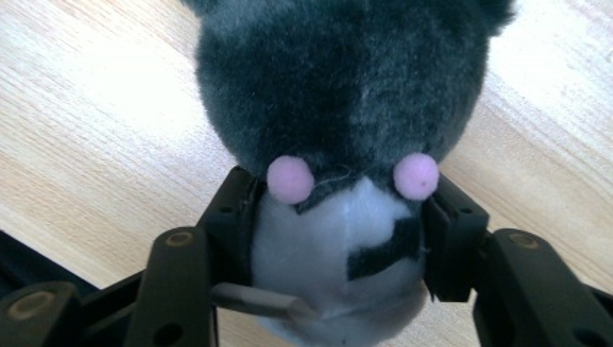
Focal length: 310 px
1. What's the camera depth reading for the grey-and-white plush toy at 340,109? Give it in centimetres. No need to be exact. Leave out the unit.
6
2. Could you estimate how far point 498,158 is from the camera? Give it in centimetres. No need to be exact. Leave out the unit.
11
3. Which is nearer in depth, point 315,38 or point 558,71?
point 315,38
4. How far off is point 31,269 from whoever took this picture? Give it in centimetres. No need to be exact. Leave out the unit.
14
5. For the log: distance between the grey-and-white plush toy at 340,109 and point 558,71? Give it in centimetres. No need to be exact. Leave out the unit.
9
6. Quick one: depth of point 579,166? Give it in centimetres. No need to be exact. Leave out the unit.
11
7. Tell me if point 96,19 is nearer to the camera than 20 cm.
Yes
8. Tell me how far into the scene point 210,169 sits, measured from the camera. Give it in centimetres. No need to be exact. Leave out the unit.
12
